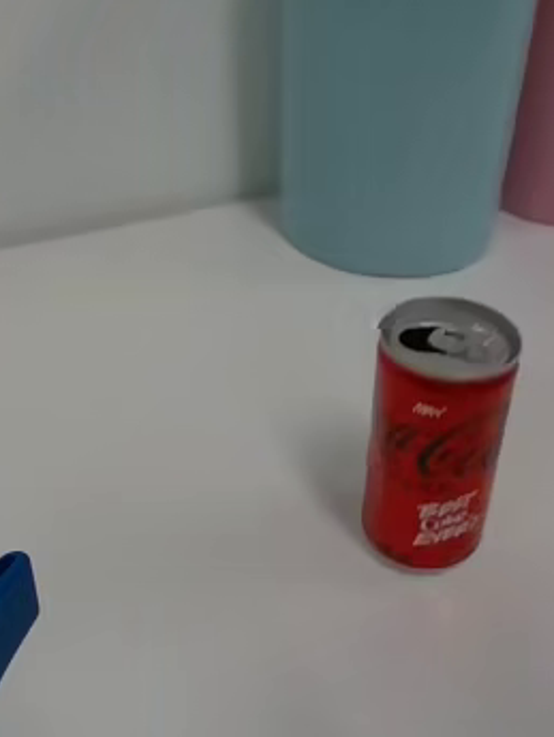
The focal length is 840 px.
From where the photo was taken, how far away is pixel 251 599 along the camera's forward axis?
33.1 centimetres

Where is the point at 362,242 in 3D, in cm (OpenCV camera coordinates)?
(5.4, -7.9, 52.2)

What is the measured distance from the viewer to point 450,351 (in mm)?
298

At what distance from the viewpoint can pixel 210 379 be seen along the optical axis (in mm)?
449

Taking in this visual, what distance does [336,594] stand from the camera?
332 mm

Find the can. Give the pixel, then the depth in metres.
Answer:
[443, 434], 0.297 metres

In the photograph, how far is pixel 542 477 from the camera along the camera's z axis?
383 mm

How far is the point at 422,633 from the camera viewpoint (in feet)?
1.033

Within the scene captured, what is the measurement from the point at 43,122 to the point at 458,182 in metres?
0.261

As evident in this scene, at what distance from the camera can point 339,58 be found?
1.509 feet

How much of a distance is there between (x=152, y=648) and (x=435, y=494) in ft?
0.385

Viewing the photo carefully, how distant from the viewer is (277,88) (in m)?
0.588

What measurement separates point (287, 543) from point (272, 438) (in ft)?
0.222

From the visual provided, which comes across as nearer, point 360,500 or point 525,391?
point 360,500

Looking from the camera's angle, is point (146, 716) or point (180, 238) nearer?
point (146, 716)

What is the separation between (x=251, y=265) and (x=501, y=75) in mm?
194

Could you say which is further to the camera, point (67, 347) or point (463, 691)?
point (67, 347)

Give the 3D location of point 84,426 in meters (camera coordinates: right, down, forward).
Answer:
(-0.092, 0.028, 0.419)
